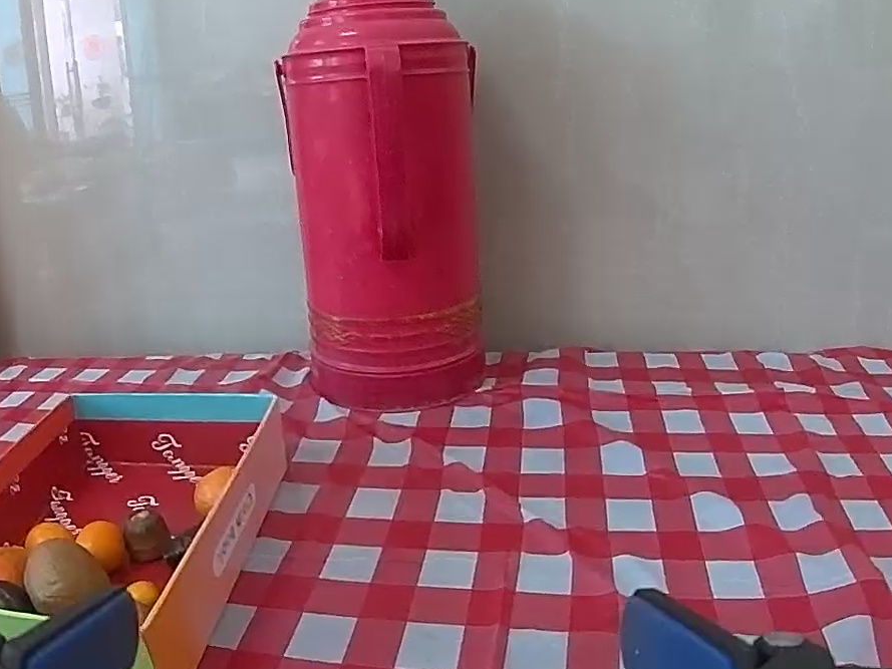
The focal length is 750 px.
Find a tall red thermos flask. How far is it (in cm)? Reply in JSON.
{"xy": [375, 74], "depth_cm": 45.2}
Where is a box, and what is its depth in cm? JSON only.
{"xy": [101, 454], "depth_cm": 54.2}
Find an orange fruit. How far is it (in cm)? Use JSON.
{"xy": [96, 536], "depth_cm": 41.0}
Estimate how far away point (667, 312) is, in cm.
67.4
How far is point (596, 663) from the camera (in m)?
0.336
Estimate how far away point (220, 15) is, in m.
0.629
